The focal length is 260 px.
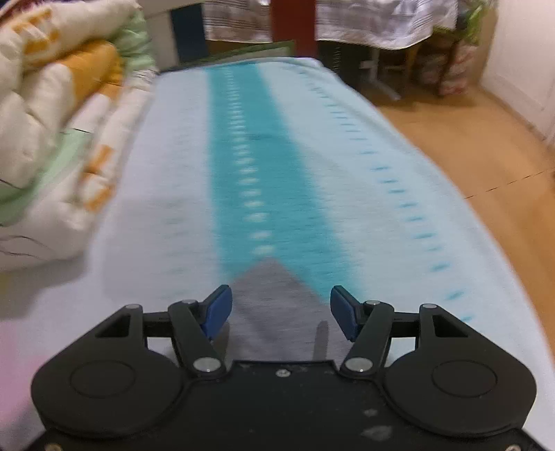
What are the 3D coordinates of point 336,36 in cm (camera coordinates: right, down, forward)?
(20.3, -76.3, 78.2)

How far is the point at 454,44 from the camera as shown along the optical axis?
93.8cm

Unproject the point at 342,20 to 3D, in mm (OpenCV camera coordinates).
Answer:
(223, -818, 737)

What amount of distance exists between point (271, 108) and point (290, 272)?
26.4 centimetres

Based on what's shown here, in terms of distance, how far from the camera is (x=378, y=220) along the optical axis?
227 millimetres

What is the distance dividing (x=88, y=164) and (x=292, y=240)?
0.813 feet

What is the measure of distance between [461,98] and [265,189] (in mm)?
1845

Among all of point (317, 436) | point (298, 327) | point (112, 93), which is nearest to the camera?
point (317, 436)

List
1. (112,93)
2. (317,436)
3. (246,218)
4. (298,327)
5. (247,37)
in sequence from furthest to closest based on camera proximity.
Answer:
(247,37), (112,93), (246,218), (298,327), (317,436)

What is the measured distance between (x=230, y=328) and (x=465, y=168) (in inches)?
41.31

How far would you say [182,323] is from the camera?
0.07 metres

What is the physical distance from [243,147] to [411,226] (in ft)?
0.69

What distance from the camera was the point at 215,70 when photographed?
472mm

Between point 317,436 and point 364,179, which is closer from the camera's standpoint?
point 317,436

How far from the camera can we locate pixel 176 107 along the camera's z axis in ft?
1.23

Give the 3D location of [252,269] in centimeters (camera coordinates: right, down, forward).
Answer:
(-2.6, 3.0, 20.4)

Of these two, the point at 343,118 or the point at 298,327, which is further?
the point at 343,118

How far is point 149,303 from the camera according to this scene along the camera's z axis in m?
0.18

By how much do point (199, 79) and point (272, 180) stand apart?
0.36m

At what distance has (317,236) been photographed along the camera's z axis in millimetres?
220

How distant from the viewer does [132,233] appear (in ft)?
0.74

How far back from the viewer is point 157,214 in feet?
0.79

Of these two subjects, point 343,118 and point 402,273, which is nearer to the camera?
point 402,273
